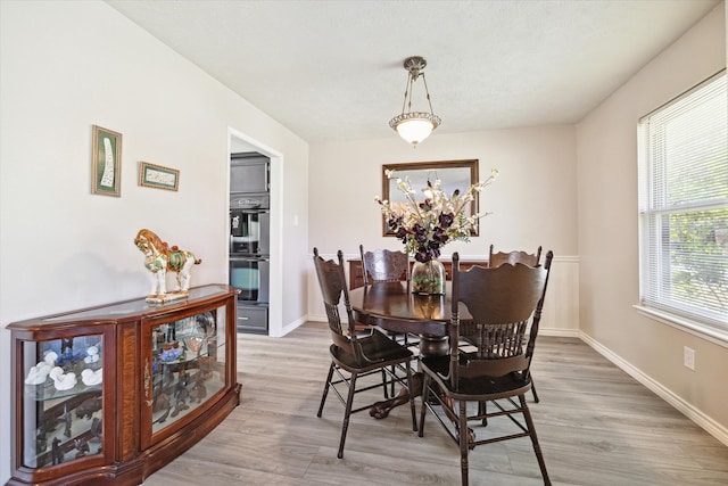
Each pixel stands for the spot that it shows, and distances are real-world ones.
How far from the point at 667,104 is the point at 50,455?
4.19 m

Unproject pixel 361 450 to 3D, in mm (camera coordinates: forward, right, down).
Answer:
(1790, -16, 1150)

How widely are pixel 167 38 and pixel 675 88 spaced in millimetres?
3538

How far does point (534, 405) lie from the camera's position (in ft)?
7.41

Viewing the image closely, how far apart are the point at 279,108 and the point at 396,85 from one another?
1.29 meters

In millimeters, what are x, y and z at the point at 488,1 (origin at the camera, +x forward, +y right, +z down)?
(1851, 716, -1385)

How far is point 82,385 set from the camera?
148 centimetres

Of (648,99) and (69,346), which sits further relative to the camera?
(648,99)

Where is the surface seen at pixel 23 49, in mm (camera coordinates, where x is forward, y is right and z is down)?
(1469, -1553, -882)

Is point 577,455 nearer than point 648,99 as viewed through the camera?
Yes

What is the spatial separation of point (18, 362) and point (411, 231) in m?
2.01

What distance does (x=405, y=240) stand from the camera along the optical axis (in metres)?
2.15

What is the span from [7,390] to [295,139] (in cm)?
354

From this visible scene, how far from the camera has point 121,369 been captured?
149 centimetres

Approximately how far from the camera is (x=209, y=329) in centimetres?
209

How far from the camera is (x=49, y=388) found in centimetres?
144

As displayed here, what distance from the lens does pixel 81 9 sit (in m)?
1.72

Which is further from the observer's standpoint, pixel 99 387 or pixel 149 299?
pixel 149 299

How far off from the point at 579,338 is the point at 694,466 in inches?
91.2

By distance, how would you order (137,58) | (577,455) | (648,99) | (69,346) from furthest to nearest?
(648,99), (137,58), (577,455), (69,346)

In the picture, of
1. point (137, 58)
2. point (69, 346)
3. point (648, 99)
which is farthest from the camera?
point (648, 99)

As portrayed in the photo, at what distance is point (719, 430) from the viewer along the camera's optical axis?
1.86 m

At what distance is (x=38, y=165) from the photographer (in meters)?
1.52
